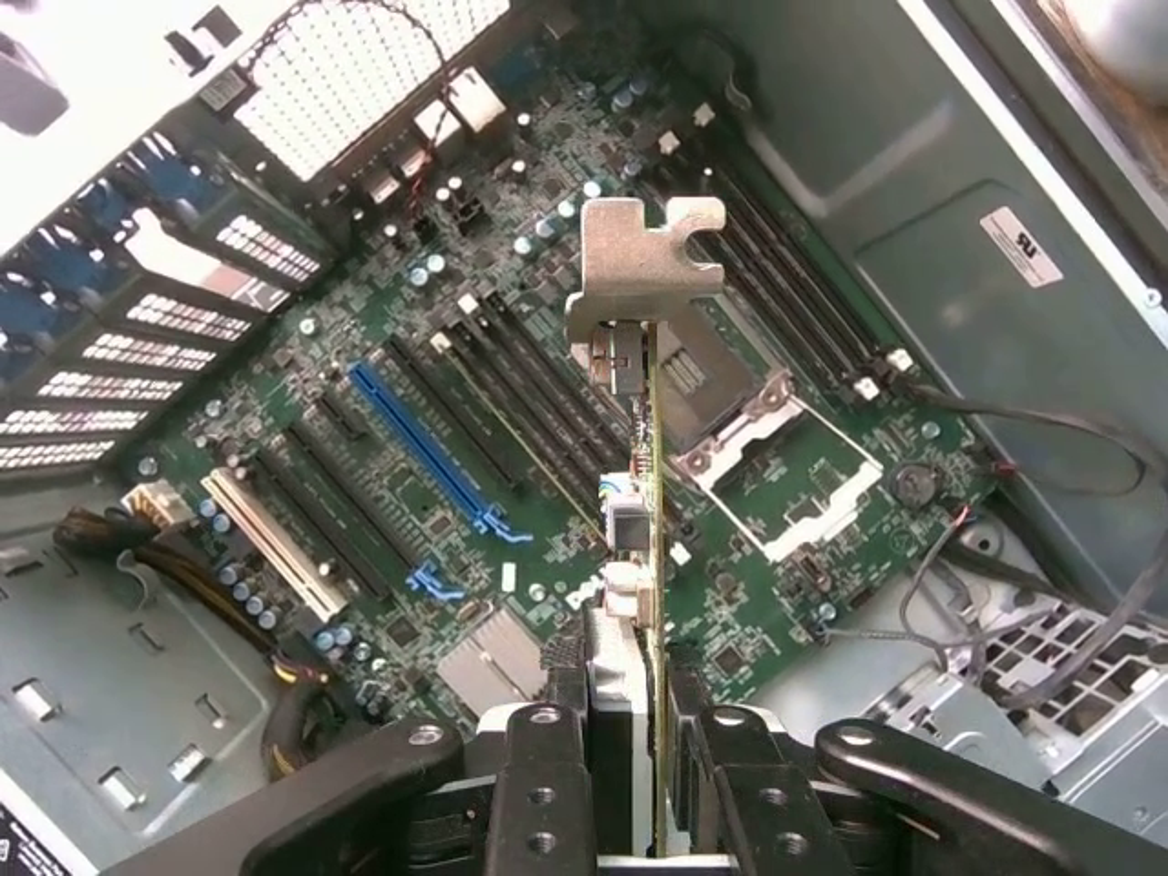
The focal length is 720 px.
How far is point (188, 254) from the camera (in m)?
0.241
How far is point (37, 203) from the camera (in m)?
0.184
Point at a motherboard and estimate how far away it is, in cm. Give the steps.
Location: (398, 473)
Edge pixels: (337, 670), (801, 217)
Size in pixels = √((801 − 337)² + (670 − 217)²) = 648 px
Physical size ≈ 30.8 cm
Depth = focal length × physical size / size in pixels = 720 × 30.8 / 648 = 34.2 cm
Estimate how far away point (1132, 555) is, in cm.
31.0
